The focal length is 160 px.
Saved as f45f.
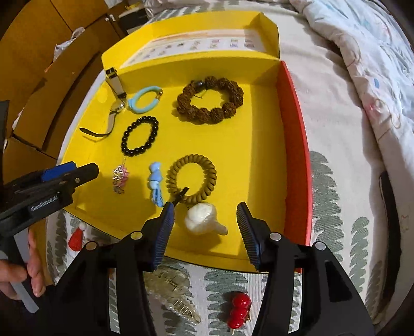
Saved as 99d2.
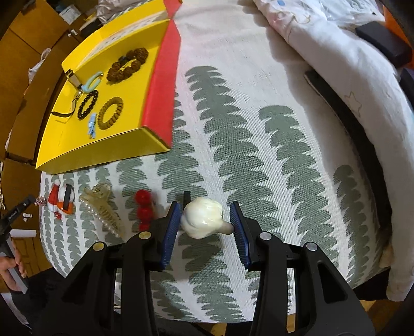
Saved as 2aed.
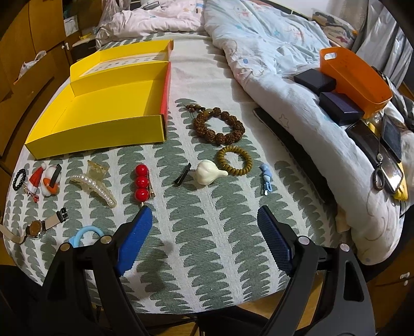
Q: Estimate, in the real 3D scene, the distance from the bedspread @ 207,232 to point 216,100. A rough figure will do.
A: Approximately 29 cm.
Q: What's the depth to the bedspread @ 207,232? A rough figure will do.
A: Approximately 20 cm.
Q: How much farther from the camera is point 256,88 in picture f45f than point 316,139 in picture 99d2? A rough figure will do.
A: 7 cm.
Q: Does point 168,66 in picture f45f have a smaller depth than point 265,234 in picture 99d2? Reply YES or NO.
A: NO.
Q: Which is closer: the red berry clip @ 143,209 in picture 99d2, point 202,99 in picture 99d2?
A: The red berry clip @ 143,209 in picture 99d2.
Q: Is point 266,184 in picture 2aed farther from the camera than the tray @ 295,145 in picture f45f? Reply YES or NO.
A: YES.
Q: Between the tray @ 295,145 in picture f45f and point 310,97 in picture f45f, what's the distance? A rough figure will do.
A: Approximately 14 cm.
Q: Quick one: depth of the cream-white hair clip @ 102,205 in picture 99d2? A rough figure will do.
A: Approximately 18 cm.
